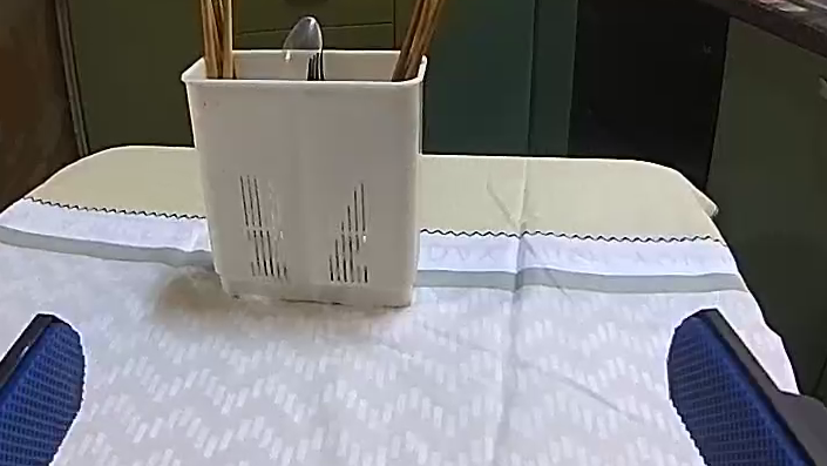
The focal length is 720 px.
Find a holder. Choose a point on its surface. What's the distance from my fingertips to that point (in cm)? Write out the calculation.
Where the fingertips would meet: at (372, 326), depth: about 12.9 cm
Holder: at (311, 173), depth: about 43.8 cm
Forward = object depth - fingertip depth = 43.8 - 12.9 = 30.9 cm
Right of the fingertips: about -3.5 cm
Down from the fingertips: about -0.8 cm
Total distance = sqrt(forward^2 + right^2 + down^2) = sqrt(30.9^2 + (-3.5)^2 + (-0.8)^2) = 31.1 cm
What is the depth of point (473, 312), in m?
0.461
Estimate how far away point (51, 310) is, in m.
0.469
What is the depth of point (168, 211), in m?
0.605
